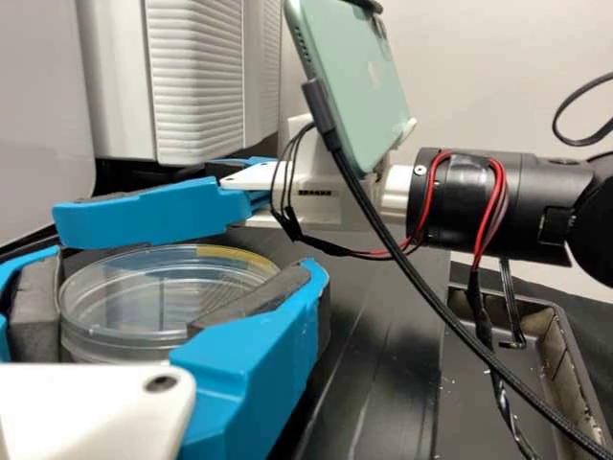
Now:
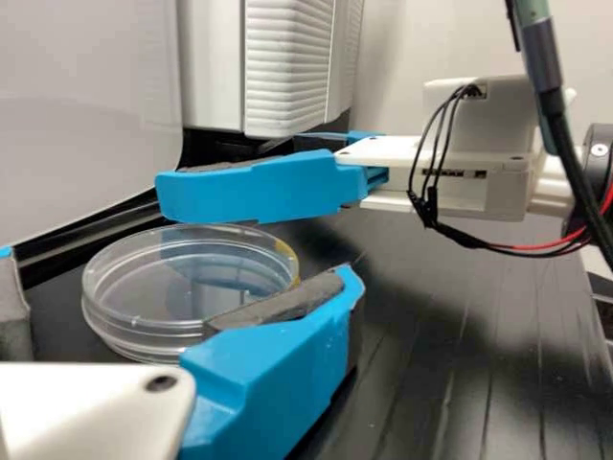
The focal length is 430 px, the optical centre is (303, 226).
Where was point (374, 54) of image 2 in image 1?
[295, 82]
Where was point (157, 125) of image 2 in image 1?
[67, 157]
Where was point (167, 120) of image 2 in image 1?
[78, 152]
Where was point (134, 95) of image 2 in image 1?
[41, 131]
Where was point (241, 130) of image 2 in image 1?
[155, 159]
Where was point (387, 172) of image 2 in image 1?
[269, 194]
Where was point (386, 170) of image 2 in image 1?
[268, 192]
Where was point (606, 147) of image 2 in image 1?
[425, 167]
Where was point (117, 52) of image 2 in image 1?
[21, 93]
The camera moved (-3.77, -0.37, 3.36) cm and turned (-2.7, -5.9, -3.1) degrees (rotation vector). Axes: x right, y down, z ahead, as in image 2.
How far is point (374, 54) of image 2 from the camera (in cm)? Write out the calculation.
Match in image 1: (295, 82)
Lens distortion: small
With the camera's turn undone = (295, 82) rotated by (2.7, 5.9, 3.1) degrees = (348, 59)
Parallax in x = 348 - 374 = -26 px
Pixels from centre = 348 - 303 = 45 px
Depth = (focal length * move right - pixels from centre * move ahead) / parallax = (430 * (-3.77) - 45 * 3.36) / (-26) = (-1621.1 - 151.2) / (-26) = -1772.3 / (-26) = 68.2 cm
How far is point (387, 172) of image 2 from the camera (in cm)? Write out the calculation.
Match in image 1: (269, 194)
Lens distortion: small
With the camera's turn undone = (269, 194) rotated by (2.7, 5.9, 3.1) degrees = (316, 173)
Parallax in x = 316 - 387 = -71 px
Pixels from centre = 316 - 303 = 13 px
Depth = (focal length * move right - pixels from centre * move ahead) / parallax = (430 * (-3.77) - 13 * 3.36) / (-71) = (-1621.1 - 43.68) / (-71) = -1664.78 / (-71) = 23.4 cm
